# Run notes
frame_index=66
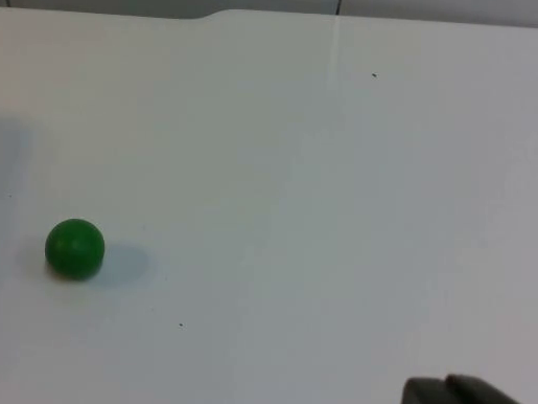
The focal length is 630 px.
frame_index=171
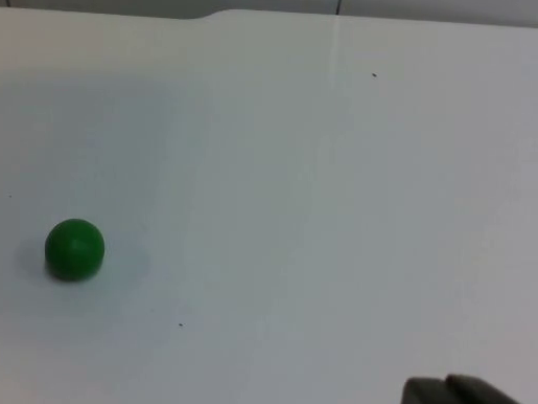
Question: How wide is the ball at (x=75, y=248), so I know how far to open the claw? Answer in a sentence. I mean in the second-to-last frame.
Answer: I'd estimate 4.2 cm.

